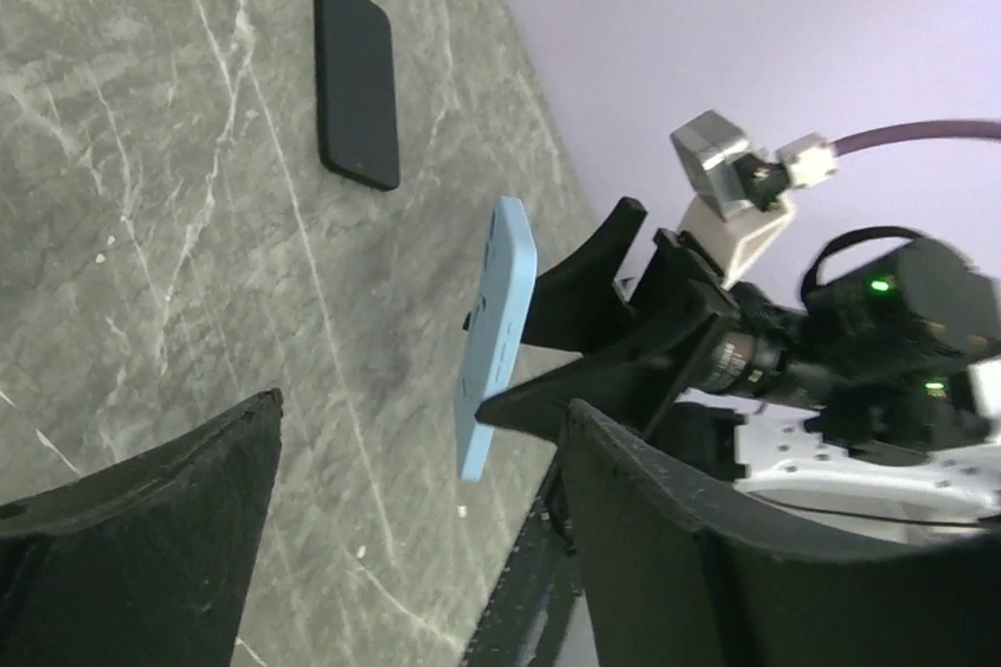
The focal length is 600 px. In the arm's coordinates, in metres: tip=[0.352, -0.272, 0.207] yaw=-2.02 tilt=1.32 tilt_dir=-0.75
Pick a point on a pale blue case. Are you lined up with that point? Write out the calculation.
Pale blue case: at (509, 253)
Going straight down, the gripper lands at: (103, 452)
Offset right in the image ≈ 0.093 m
Offset up in the image ≈ 0.085 m
Image right, in the arm's axes = (cos(yaw), sin(yaw)) = (cos(-2.02), sin(-2.02)) = (-0.434, -0.901)
Image up, in the arm's axes = (-sin(yaw), cos(yaw)) = (0.901, -0.434)
Move = offset right × image right + offset up × image up = 0.093 × (-0.434, -0.901) + 0.085 × (0.901, -0.434) = (0.036, -0.121) m
Goal = tip + move = (0.352, -0.272) + (0.036, -0.121) = (0.388, -0.393) m
Length of the move = √(0.036² + (-0.121)²) = 0.126 m
Lined up (within 0.02 m)? 0.126 ≥ 0.02, so no
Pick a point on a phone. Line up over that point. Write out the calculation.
Phone: at (353, 34)
Going straight down, the gripper lands at: (103, 452)
Offset right in the image ≈ 0.110 m
Offset up in the image ≈ 0.303 m
Image right, in the arm's axes = (cos(yaw), sin(yaw)) = (cos(-2.02), sin(-2.02)) = (-0.434, -0.901)
Image up, in the arm's axes = (-sin(yaw), cos(yaw)) = (0.901, -0.434)
Move = offset right × image right + offset up × image up = 0.110 × (-0.434, -0.901) + 0.303 × (0.901, -0.434) = (0.225, -0.231) m
Goal = tip + move = (0.352, -0.272) + (0.225, -0.231) = (0.577, -0.503) m
Length of the move = √(0.225² + (-0.231)²) = 0.322 m
Lined up to begin with (within 0.02 m)? 0.322 ≥ 0.02, so no
